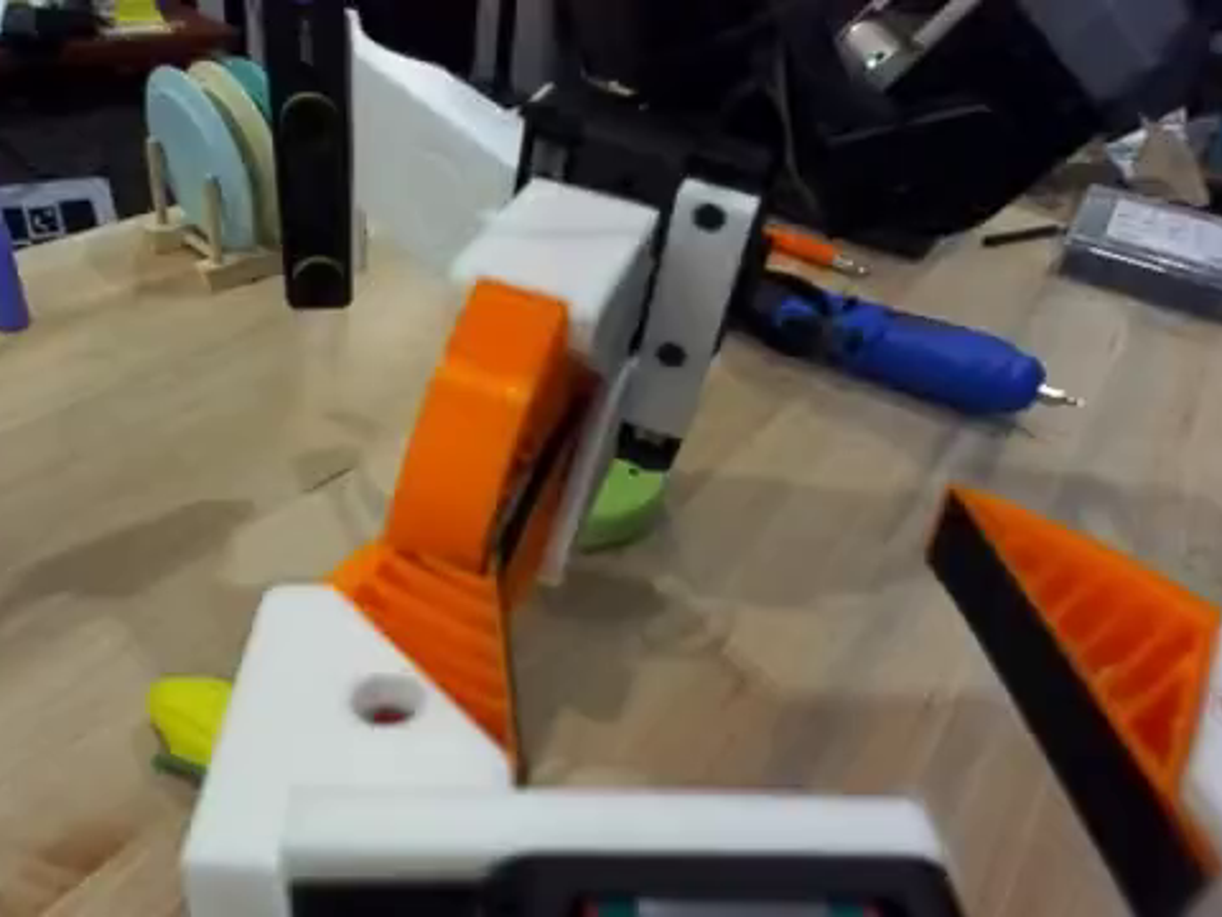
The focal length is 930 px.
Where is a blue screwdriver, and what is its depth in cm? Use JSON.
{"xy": [915, 355], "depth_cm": 55.0}
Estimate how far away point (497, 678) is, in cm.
12.1
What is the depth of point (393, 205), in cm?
30.7
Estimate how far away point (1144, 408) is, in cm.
59.2
